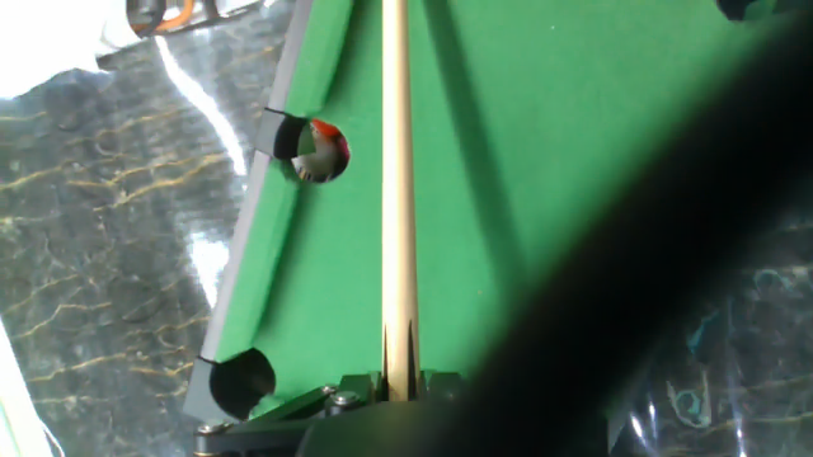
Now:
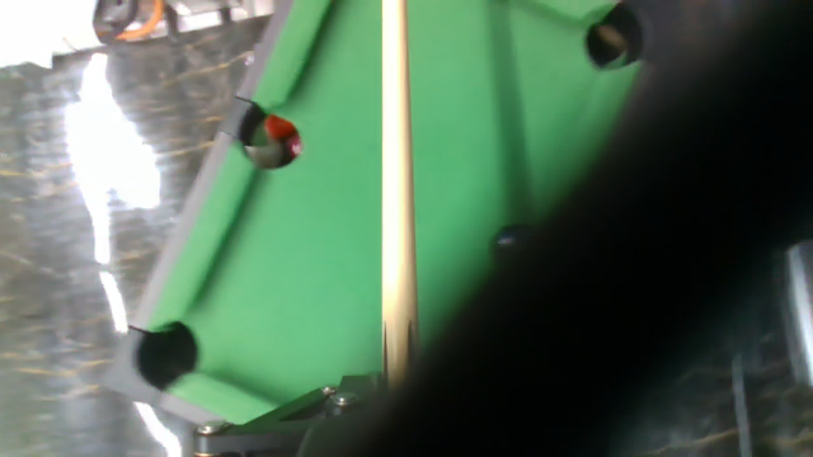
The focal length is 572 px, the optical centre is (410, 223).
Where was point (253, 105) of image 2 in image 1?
[287, 117]
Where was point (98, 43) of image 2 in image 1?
[138, 38]
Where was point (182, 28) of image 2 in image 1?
[221, 9]
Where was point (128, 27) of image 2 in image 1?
[165, 15]
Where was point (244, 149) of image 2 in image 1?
[287, 164]
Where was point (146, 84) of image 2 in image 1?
[196, 78]
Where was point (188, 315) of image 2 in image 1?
[256, 342]
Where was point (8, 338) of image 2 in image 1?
[115, 340]
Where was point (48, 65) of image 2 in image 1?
[95, 68]
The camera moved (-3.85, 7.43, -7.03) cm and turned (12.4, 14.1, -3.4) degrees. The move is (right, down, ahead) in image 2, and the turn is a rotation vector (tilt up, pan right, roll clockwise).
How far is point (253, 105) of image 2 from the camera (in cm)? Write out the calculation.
In image 1: (287, 117)
Lens distortion: small
Without the rotation = (287, 117) rotated by (-12.4, -14.1, 3.4) degrees = (135, 227)
Disparity in y = 227 - 105 = 122 px
Pixels from centre = 227 - 223 = 4 px
Depth = (focal length * move down - pixels from centre * move ahead) / disparity = (572 * 7.43 - 4 * (-7.03)) / 122 = (4249.96 - (-28.12)) / 122 = 4278.08 / 122 = 35.1 cm
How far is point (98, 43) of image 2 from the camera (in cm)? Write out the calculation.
In image 1: (138, 38)
Lens distortion: small
Without the rotation = (138, 38) rotated by (-12.4, -14.1, 3.4) degrees = (-31, 128)
Disparity in x = -31 - 98 = -129 px
Pixels from centre = -31 - 410 = -441 px
Depth = (focal length * move right - pixels from centre * move ahead) / disparity = (572 * (-3.85) - (-441) * (-7.03)) / (-129) = (-2202.2 - 3100.23) / (-129) = -5302.43 / (-129) = 41.1 cm
